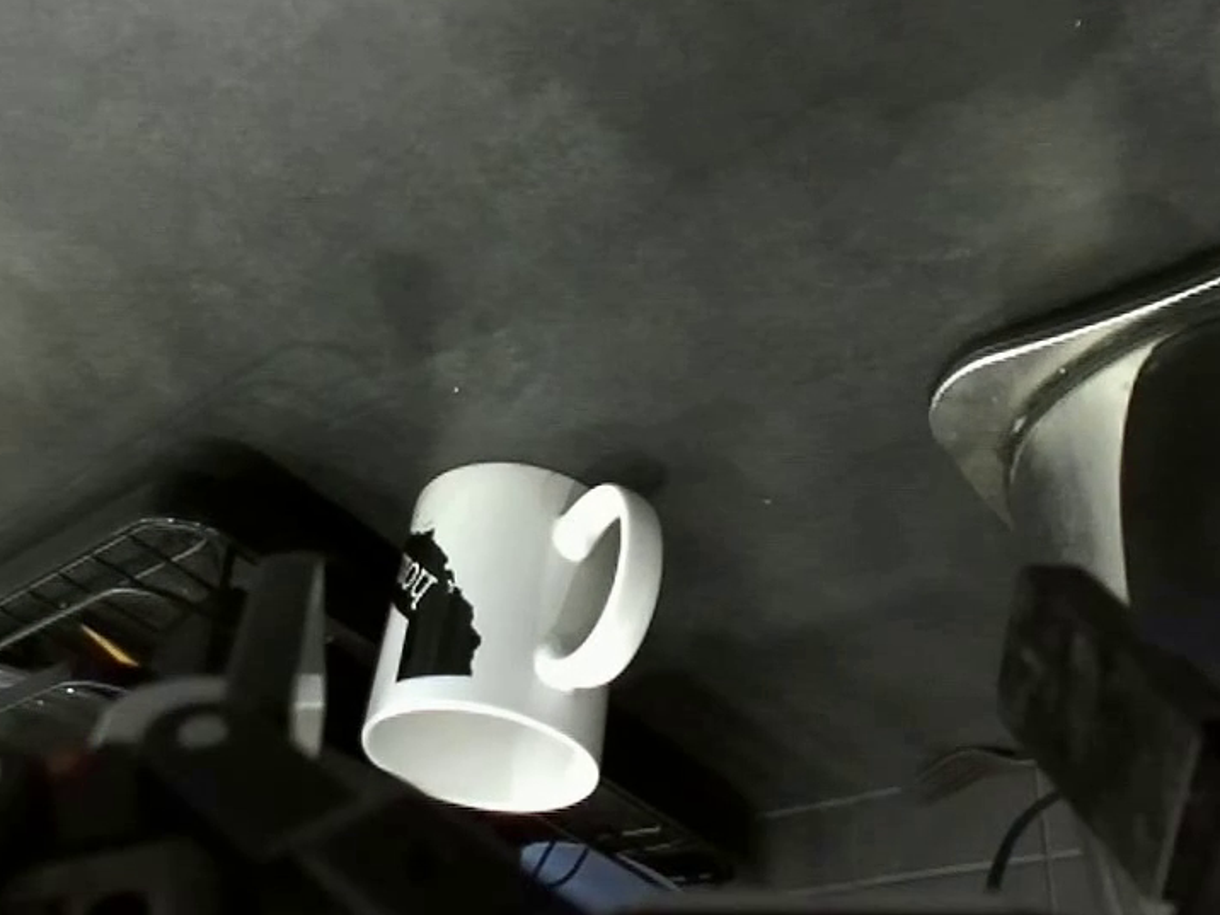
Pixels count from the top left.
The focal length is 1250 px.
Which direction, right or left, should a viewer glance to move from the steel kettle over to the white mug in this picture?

left

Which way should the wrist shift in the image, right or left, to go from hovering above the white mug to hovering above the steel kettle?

right

